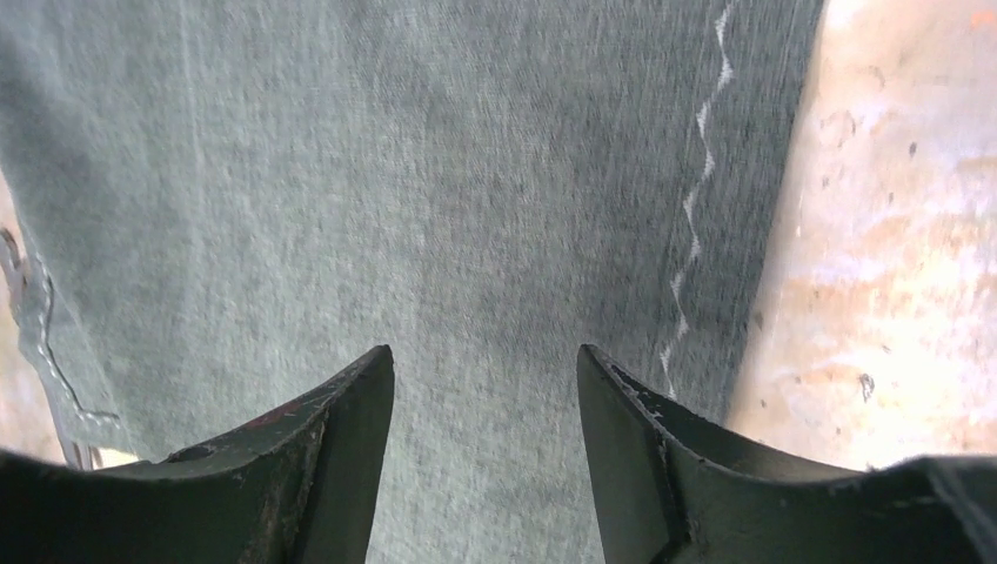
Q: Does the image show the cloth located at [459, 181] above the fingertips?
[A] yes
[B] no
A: [A]
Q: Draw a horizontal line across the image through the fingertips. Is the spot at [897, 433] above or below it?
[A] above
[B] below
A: [B]
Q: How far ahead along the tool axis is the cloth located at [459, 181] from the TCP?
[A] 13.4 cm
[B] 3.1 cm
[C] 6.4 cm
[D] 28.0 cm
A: [C]
